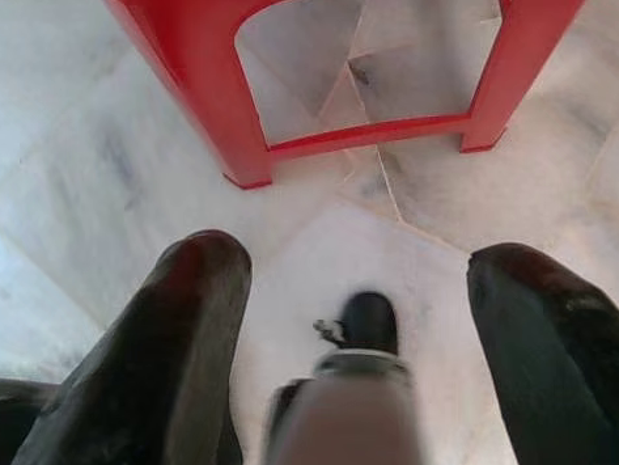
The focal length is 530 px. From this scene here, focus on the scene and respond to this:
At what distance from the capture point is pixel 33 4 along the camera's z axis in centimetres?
70.5

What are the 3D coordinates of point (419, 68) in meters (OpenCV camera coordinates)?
(0.136, -0.204, 0.649)

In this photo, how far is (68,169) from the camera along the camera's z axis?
0.689 metres

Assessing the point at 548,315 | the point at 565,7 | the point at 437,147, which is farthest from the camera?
the point at 437,147

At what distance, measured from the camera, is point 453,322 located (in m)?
0.637

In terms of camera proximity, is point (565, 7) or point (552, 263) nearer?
point (552, 263)

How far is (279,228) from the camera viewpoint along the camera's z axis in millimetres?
659

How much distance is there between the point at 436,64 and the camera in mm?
647

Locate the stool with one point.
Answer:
[308, 1]

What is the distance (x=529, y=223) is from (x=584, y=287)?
0.605m

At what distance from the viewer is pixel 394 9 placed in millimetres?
653

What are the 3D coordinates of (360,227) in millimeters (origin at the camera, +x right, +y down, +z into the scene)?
(62, -7, 650)

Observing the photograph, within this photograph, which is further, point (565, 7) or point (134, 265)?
point (134, 265)

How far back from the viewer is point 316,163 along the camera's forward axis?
65.8 cm

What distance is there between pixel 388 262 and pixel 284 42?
0.305 meters

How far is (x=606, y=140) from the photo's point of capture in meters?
0.633

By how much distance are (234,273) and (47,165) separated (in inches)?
27.04

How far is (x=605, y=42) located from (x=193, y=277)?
72.0cm
